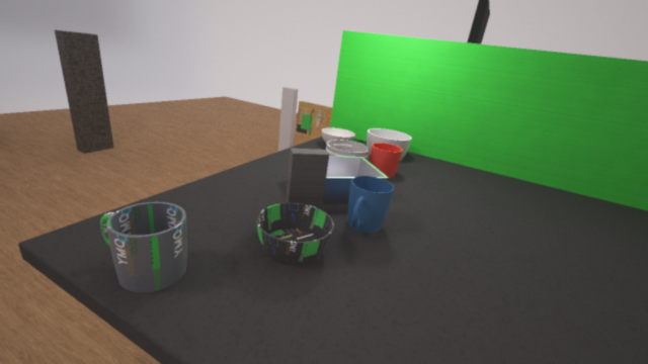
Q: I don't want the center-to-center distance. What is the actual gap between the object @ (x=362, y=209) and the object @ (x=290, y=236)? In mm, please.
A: approximately 40 mm
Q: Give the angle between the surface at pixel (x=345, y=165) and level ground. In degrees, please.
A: approximately 90°
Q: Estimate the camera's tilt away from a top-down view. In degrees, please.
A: approximately 67°
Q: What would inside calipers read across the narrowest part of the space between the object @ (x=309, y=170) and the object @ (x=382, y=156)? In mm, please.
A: approximately 278 mm
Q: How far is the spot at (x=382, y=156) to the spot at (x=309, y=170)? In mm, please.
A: approximately 325 mm
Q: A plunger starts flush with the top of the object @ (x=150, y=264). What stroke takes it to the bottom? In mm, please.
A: approximately 75 mm
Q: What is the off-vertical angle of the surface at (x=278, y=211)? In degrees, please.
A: approximately 9°
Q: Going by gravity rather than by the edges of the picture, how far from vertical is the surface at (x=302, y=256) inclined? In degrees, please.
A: approximately 15°
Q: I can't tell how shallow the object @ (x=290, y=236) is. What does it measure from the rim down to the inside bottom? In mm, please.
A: approximately 44 mm
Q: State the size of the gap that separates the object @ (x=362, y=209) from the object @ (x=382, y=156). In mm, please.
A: approximately 231 mm
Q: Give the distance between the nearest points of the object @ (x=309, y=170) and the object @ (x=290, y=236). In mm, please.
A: approximately 31 mm
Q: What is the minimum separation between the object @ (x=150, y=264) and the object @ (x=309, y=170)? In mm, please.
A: approximately 192 mm
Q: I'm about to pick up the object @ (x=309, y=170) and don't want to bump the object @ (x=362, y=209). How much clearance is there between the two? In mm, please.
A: approximately 47 mm
